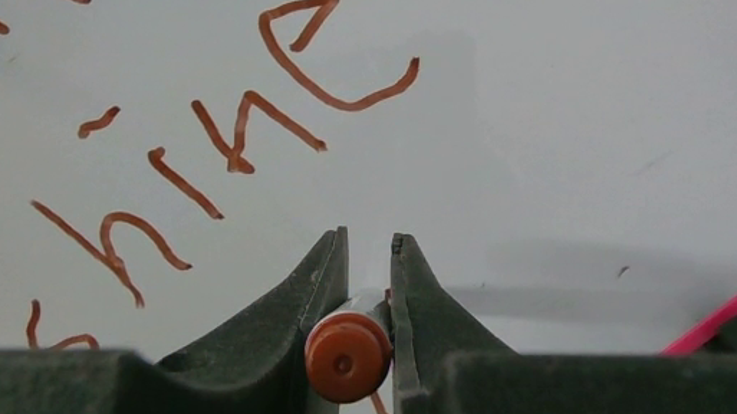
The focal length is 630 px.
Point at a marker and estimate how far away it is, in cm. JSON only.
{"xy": [346, 351], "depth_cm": 8.3}
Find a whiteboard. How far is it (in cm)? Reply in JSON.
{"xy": [655, 20], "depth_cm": 18.9}
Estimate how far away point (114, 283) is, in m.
0.204
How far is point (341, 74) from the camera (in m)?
0.194
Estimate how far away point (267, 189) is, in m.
0.199
